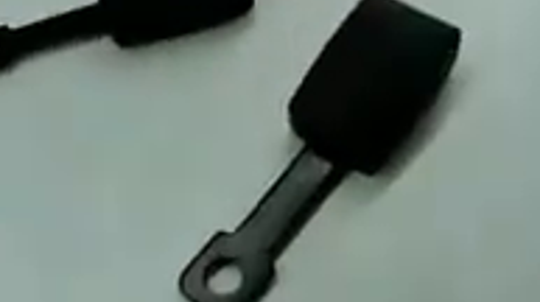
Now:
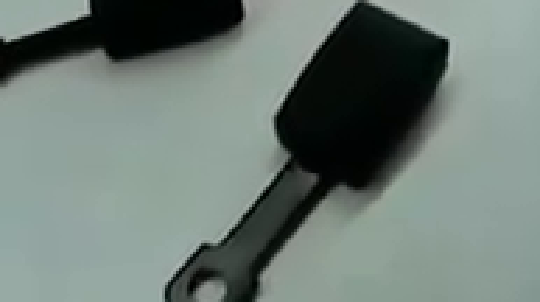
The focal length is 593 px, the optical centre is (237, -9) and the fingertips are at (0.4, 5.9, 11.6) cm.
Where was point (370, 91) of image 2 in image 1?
[382, 79]
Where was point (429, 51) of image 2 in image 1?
[441, 40]
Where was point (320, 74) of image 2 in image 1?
[332, 61]
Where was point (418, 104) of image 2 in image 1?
[429, 93]
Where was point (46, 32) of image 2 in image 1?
[52, 19]
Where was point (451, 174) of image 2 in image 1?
[461, 166]
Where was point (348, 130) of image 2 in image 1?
[361, 117]
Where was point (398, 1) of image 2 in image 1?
out of view
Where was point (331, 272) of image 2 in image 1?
[344, 261]
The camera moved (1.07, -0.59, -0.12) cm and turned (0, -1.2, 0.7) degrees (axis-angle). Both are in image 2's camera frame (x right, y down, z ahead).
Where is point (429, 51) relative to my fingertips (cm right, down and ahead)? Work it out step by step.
Match in image 1: (441, 40)
Lens distortion: small
Without the rotation = (441, 40) rotated by (0, 1.2, -0.7) degrees = (456, 38)
Shift in x = 456 - 429 = 27 px
Pixels from centre = 456 - 237 = 219 px
Depth = (focal length × move right - pixels from centre × move ahead) / shift = (593 × 1.07 - 219 × (-0.12)) / 27 = (634.51 - (-26.28)) / 27 = 660.79 / 27 = 24.5 cm
Right of the camera ≈ 8.2 cm
Down from the camera ≈ 2.6 cm
From the fingertips = (right, down, depth) - fingertips = (8.2, 2.6, 24.5) - (0.4, 5.9, 11.6) = (7.8, -3.3, 12.9) cm
Would closing now pinch that exact spot? no
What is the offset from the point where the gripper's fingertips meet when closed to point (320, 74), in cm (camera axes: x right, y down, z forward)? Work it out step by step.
Match in image 1: (332, 61)
Lens distortion: small
Without the rotation = (332, 61) rotated by (0, 1.2, -0.7) degrees = (346, 60)
Shift in x = 346 - 320 = 26 px
Pixels from centre = 346 - 237 = 109 px
Depth = (focal length × move right - pixels from centre × move ahead) / shift = (593 × 1.07 - 109 × (-0.12)) / 26 = (634.51 - (-13.08)) / 26 = 647.59 / 26 = 24.9 cm
Right of the camera = (x - centre x) × depth / focal length = (320 - 237) × 24.9 / 593 = 3.5 cm
Down from the camera = (y - centre y) × depth / focal length = (74 - (-9)) × 24.9 / 593 = 3.5 cm
From the fingertips = (right, down, depth) - fingertips = (3.5, 3.5, 24.9) - (0.4, 5.9, 11.6) = (3.1, -2.4, 13.3) cm
Would closing now pinch that exact spot? no
